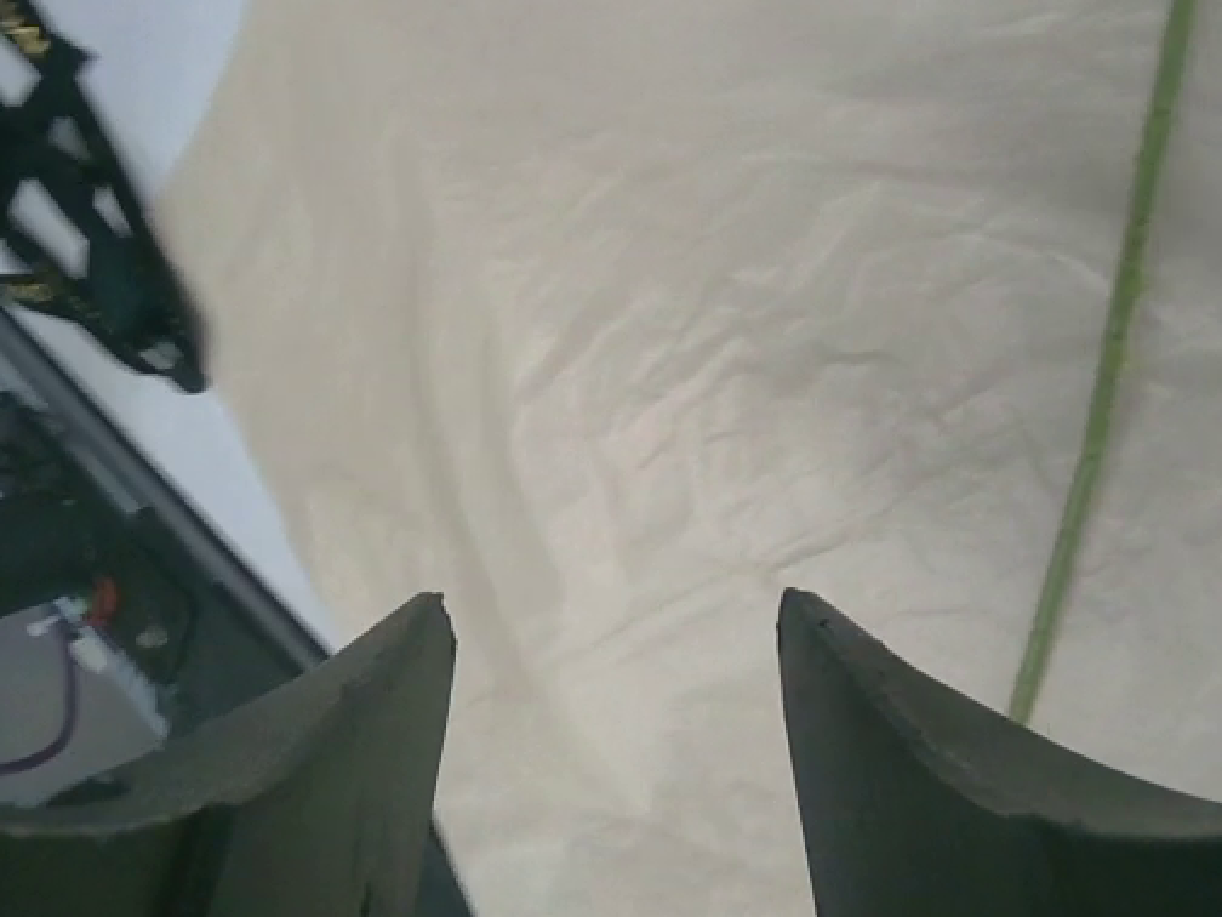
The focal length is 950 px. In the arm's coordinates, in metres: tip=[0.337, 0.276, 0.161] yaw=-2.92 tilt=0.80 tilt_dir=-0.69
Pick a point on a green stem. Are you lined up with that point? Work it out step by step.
Green stem: pixel (1118, 343)
Where the gripper would land if it went straight down: (892, 443)
Error right in the picture ≈ 0.053 m
Error up in the picture ≈ 0.031 m
Picture right, in the arm's axes = (cos(yaw), sin(yaw)) = (cos(-2.92), sin(-2.92)) = (-0.976, -0.220)
Picture up, in the arm's axes = (-sin(yaw), cos(yaw)) = (0.220, -0.976)
Move = error right × picture right + error up × picture up = 0.053 × (-0.976, -0.220) + 0.031 × (0.220, -0.976) = (-0.045, -0.042) m
New position = tip + move = (0.337, 0.276) + (-0.045, -0.042) = (0.292, 0.234) m
Length of the move = √((-0.045)² + (-0.042)²) = 0.062 m
Lined up (within 0.02 m)? 0.062 ≥ 0.02, so no
